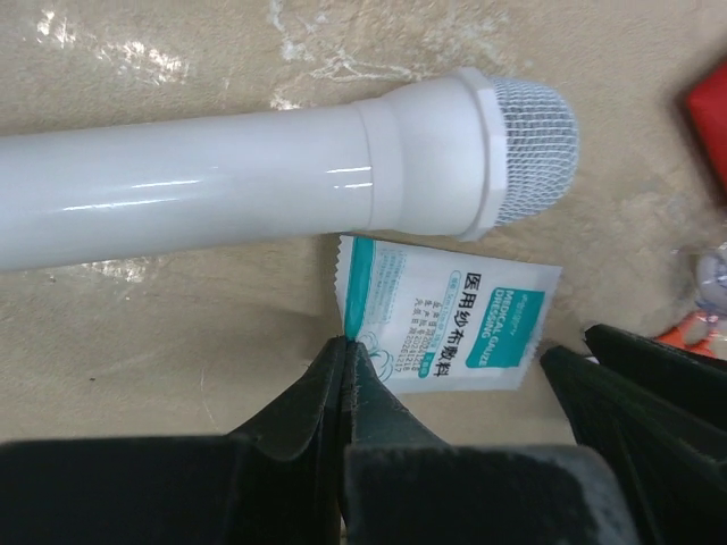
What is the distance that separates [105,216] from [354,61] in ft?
0.286

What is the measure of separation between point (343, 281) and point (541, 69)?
0.105 metres

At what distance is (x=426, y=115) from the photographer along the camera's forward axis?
11.1 centimetres

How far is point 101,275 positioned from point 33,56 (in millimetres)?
62

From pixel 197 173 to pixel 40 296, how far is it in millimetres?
73

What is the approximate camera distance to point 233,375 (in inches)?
6.24

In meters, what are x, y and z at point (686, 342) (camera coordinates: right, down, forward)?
(0.161, 0.034, 0.223)

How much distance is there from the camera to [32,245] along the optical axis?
10.5cm

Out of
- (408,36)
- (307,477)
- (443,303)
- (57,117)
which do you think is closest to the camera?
(307,477)

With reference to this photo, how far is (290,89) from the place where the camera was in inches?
5.40

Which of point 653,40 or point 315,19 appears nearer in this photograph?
point 315,19

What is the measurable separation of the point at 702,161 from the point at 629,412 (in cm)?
12.2

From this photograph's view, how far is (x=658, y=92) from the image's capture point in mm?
177

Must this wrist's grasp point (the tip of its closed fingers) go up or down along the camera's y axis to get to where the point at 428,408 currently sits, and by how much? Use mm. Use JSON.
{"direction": "down", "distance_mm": 32}

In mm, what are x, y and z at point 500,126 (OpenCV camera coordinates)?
(32, -37, 110)

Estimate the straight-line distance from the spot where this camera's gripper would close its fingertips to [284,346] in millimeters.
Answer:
26

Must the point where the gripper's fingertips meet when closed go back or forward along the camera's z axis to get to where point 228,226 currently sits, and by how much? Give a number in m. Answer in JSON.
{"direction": "back", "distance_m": 0.034}

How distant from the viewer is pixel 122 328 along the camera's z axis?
14.3 centimetres

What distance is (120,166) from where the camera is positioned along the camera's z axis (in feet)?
0.335

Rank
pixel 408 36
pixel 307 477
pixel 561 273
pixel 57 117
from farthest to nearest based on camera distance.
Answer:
pixel 561 273 > pixel 408 36 > pixel 57 117 > pixel 307 477

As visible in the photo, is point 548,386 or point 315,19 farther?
point 548,386

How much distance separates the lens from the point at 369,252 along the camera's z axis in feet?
0.487

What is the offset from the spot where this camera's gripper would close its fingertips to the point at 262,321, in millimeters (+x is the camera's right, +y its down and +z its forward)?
(-30, -8, 8)

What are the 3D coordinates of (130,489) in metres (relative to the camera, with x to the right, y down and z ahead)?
(-0.017, 0.015, 0.031)

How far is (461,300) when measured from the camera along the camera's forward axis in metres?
0.168
